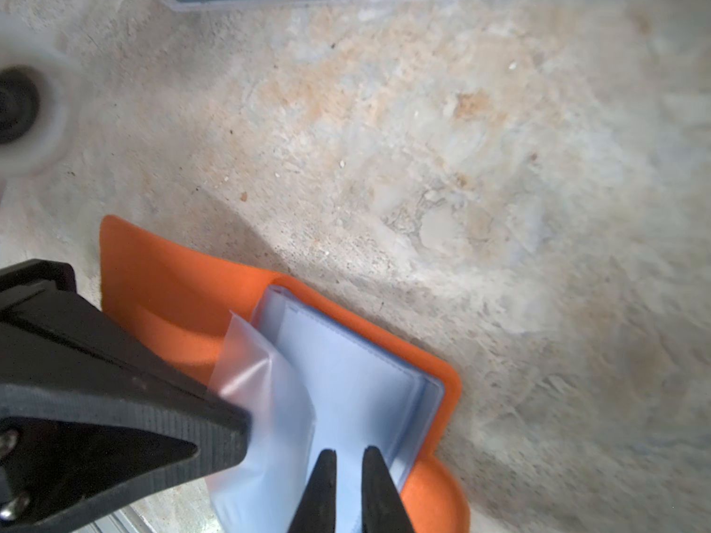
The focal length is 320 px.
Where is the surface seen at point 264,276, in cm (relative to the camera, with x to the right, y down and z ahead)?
(-3.6, 0.4, 12.3)

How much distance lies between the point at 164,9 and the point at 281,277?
0.124m

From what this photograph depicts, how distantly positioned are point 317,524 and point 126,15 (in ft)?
0.698

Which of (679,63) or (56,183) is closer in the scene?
(679,63)

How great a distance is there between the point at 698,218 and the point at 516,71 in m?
0.052

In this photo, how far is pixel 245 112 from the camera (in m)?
0.127

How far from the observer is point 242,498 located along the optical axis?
0.111 meters

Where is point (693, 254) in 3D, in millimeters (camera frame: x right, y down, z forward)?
(75, -2, 73)

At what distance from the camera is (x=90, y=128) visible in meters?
0.179

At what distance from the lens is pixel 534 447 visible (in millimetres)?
90

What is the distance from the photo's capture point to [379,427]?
0.336ft

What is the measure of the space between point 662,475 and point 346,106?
129mm

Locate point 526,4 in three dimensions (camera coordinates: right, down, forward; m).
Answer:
(0.042, -0.060, 0.084)

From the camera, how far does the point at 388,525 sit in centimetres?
6.0

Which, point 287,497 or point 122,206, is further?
point 122,206

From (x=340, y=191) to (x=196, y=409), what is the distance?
0.080 meters

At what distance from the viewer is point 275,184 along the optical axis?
12.3 centimetres

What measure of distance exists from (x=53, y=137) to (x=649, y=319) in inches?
6.27

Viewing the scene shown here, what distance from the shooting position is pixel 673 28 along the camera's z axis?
0.073 metres

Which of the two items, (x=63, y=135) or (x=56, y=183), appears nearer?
(x=63, y=135)

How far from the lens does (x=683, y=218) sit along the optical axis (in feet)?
0.242

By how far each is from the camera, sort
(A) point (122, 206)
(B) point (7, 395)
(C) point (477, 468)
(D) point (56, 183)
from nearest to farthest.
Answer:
(B) point (7, 395) < (C) point (477, 468) < (A) point (122, 206) < (D) point (56, 183)

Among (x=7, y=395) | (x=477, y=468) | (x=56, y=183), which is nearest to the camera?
(x=7, y=395)
